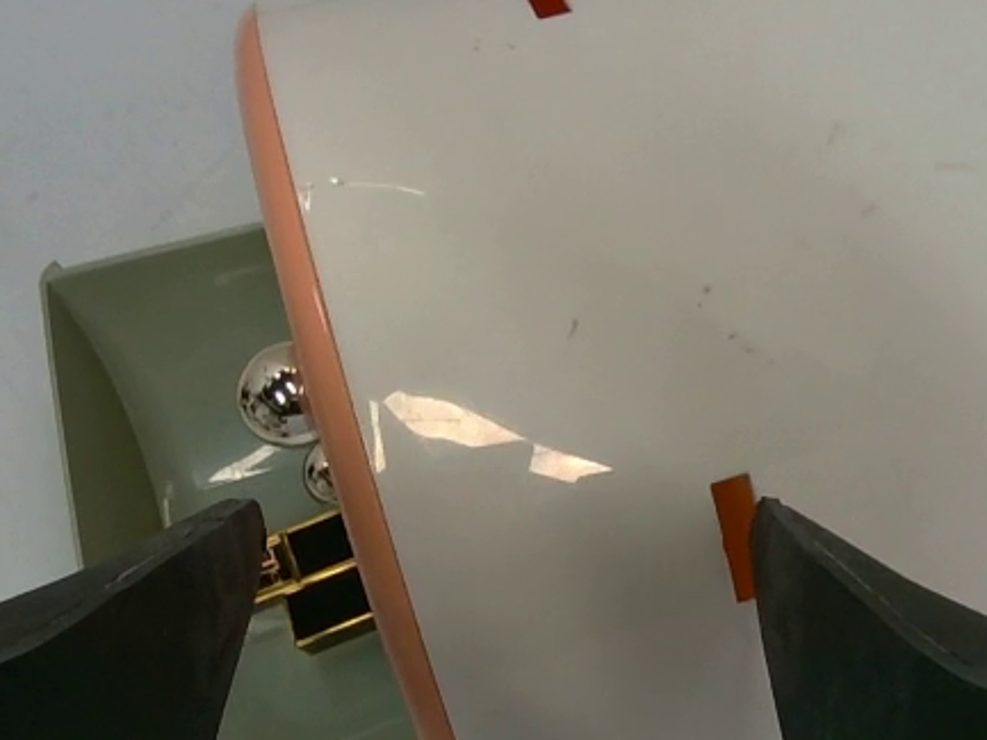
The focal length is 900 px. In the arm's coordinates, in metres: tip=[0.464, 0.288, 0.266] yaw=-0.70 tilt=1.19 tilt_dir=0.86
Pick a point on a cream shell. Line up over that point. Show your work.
Cream shell: at (794, 251)
Going straight down, the gripper lands at: (505, 522)
Gap right in the picture ≈ 0.048 m
Gap up in the picture ≈ 0.044 m
Picture right, in the arm's axes = (cos(yaw), sin(yaw)) = (cos(-0.70), sin(-0.70)) = (0.765, -0.644)
Picture up, in the arm's axes = (-sin(yaw), cos(yaw)) = (0.644, 0.765)
Move = gap right × picture right + gap up × picture up = 0.048 × (0.765, -0.644) + 0.044 × (0.644, 0.765) = (0.065, 0.003) m
New position = tip + move = (0.464, 0.288) + (0.065, 0.003) = (0.529, 0.291) m
Distance to move = √(0.065² + 0.003²) = 0.065 m
Already lined up (within 0.02 m)? 0.065 ≥ 0.02, so no
